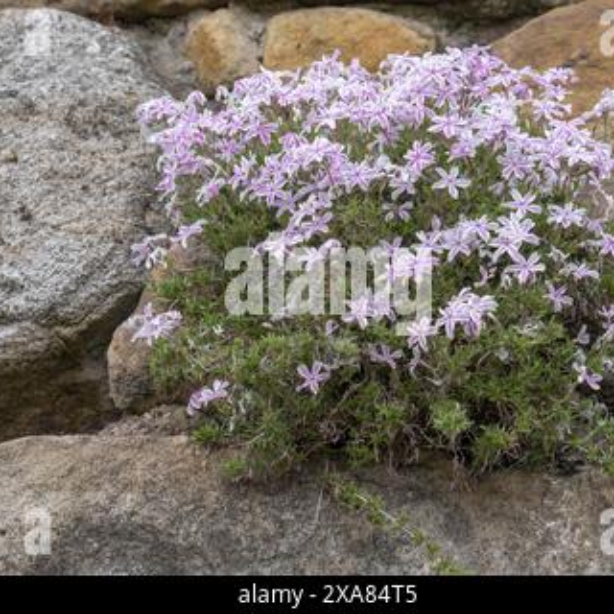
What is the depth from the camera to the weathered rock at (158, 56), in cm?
470.3
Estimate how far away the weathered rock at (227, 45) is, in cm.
453.5
